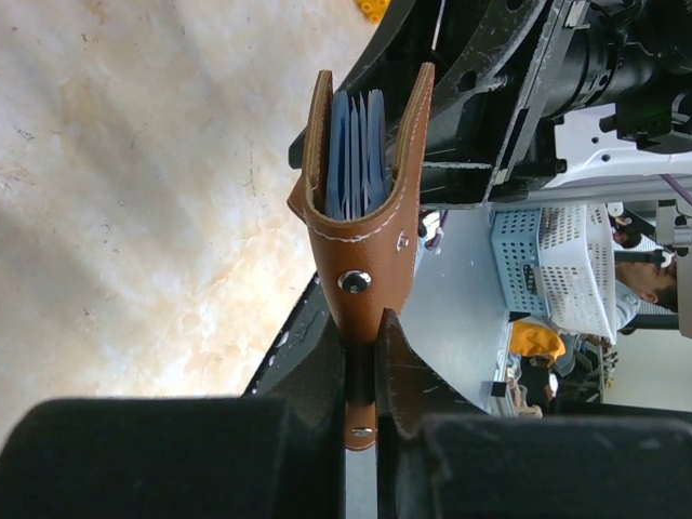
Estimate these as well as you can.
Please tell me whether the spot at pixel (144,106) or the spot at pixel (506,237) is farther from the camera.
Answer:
spot at pixel (506,237)
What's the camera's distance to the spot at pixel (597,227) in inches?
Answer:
39.1
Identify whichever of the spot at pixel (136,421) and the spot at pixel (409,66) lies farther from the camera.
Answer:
spot at pixel (409,66)
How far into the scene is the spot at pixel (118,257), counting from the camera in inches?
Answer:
8.7
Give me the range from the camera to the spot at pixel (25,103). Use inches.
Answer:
7.4
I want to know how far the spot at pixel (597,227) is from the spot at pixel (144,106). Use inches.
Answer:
39.3
